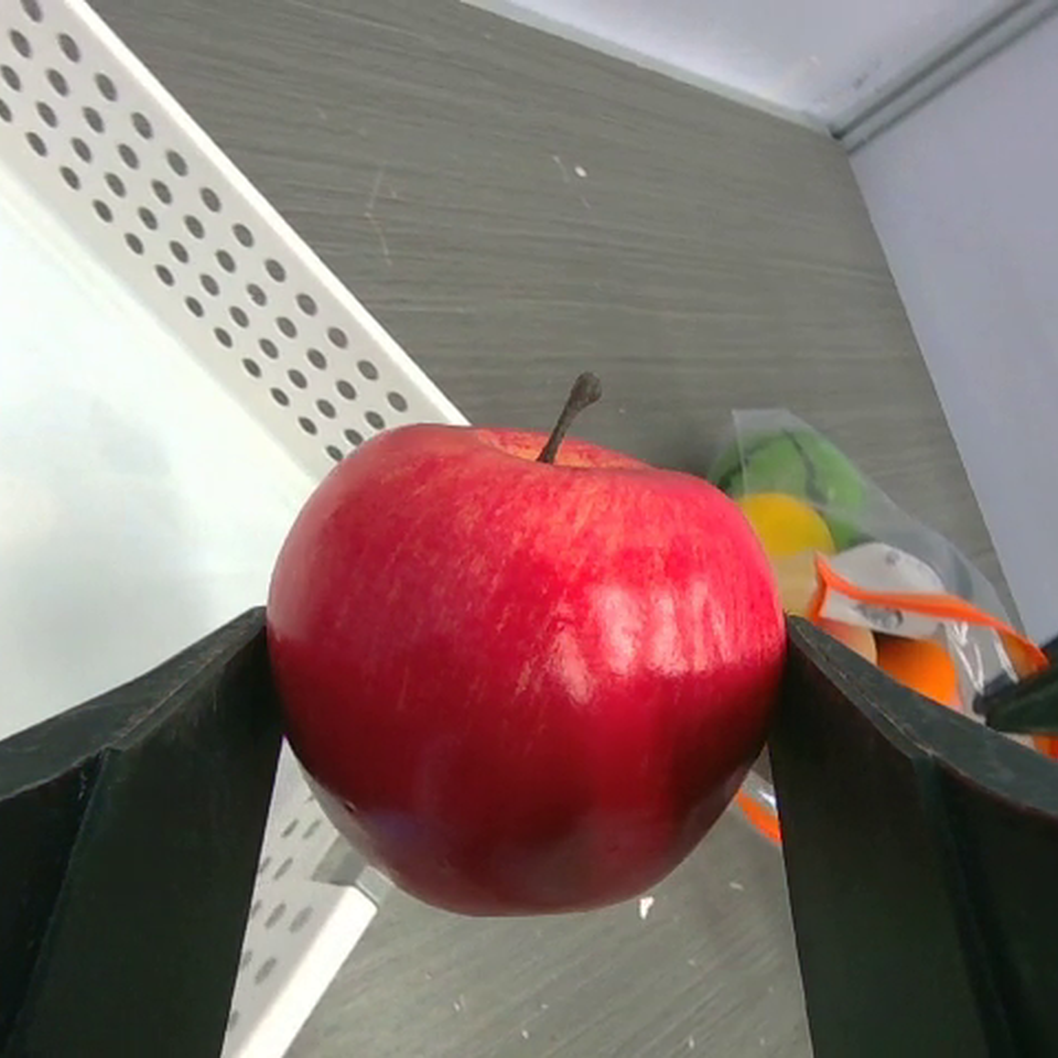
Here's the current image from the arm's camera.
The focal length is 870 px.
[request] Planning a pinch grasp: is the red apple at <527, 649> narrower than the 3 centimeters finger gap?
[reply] Nope
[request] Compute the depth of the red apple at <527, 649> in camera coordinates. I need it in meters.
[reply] From the viewpoint of this photo, the red apple at <527, 649> is 0.101 meters away.
